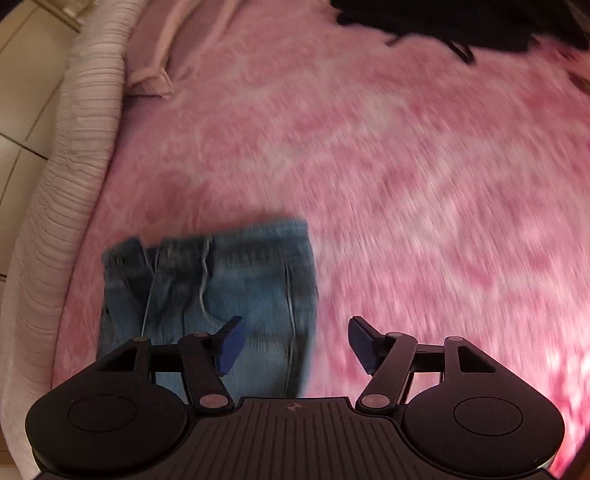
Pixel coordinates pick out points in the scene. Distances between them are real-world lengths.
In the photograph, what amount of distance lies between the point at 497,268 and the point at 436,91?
0.634ft

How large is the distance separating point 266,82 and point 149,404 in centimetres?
41.4

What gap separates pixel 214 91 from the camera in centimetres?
39.6

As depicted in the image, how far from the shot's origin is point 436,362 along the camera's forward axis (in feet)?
0.259

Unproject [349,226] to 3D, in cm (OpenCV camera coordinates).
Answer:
(5.1, -2.6, 23.7)

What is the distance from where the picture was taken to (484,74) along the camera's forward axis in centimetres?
19.7

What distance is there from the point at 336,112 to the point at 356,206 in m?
0.123

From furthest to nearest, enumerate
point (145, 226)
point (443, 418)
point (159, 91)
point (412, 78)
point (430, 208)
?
point (159, 91) → point (145, 226) → point (412, 78) → point (430, 208) → point (443, 418)

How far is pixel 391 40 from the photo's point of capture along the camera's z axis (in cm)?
26.5

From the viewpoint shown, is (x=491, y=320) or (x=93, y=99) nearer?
(x=491, y=320)

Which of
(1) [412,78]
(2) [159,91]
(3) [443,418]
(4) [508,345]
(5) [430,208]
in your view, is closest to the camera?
(3) [443,418]

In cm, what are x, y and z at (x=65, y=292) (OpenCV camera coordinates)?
(-51.6, 8.4, 46.3)

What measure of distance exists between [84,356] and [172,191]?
37.1 cm

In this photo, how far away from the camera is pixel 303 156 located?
0.280m

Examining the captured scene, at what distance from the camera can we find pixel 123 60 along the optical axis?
38.0cm

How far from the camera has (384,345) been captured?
9.3 cm

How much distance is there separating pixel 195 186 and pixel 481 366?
362mm

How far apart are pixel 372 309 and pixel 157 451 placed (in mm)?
198

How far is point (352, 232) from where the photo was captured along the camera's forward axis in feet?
0.770

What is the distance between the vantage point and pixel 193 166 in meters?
0.360

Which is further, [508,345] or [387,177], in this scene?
[387,177]

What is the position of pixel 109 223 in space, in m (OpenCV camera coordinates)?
(-0.347, -0.061, 0.435)

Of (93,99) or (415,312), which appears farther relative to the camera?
(93,99)
